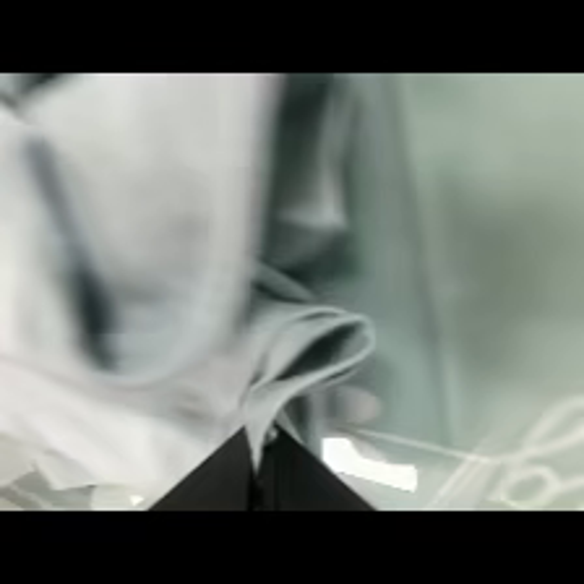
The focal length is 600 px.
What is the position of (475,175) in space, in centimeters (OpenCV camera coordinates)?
(5.4, -3.6, 14.5)

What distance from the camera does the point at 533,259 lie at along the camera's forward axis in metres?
0.14

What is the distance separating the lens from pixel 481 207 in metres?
0.15

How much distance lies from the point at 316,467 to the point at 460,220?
73 mm

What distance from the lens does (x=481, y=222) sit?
14.9 cm

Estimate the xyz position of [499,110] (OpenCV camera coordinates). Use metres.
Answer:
(0.055, -0.048, 0.135)

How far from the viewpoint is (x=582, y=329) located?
14.4 centimetres

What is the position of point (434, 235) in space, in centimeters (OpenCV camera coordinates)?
(4.8, -2.3, 15.8)

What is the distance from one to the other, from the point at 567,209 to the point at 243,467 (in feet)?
0.32

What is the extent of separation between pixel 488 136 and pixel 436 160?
0.53 inches

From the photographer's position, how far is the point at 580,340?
0.478 feet

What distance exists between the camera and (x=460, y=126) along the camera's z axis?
14.2 cm

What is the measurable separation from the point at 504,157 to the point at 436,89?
0.89 inches

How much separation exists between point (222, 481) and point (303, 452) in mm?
30

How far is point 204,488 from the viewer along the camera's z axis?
0.14 meters

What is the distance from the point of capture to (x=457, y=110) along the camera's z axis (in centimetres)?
14.1

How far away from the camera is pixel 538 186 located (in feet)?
0.45

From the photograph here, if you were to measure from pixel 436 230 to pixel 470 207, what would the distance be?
0.44 inches
